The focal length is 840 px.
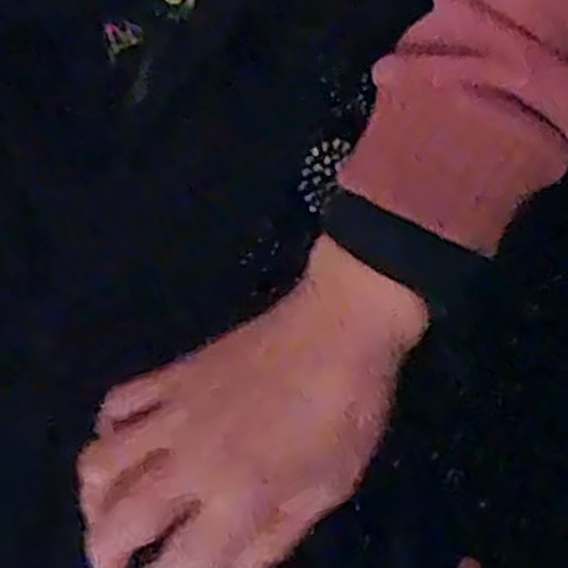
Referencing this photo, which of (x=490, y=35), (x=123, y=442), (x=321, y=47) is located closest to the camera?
(x=490, y=35)

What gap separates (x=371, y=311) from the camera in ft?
1.08

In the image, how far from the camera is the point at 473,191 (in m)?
0.31

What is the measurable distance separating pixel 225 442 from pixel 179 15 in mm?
263

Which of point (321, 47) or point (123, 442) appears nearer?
point (123, 442)

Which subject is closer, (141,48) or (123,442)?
(123,442)

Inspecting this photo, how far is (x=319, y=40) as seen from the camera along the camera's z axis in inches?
18.59

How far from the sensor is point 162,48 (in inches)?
18.83

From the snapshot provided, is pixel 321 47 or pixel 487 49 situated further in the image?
pixel 321 47

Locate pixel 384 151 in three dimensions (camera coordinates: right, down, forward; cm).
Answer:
(3.9, -5.1, 32.0)

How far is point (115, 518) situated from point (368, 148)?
0.543 ft

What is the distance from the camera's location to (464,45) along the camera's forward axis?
29.7cm

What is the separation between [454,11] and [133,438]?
0.668 feet

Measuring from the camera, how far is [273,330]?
13.12 inches

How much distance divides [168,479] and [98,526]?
0.03m

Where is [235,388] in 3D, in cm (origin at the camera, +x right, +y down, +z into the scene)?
(-1.6, 3.7, 33.6)

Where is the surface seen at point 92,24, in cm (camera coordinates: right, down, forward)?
(-10.5, -14.6, 47.8)

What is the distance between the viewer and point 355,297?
12.92 inches

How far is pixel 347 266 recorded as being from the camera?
0.33 meters

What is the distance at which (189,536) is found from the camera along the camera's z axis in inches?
13.33

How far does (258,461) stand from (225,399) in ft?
0.09

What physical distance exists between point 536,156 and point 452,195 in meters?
0.04

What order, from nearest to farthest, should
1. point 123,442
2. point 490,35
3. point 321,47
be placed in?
point 490,35 < point 123,442 < point 321,47
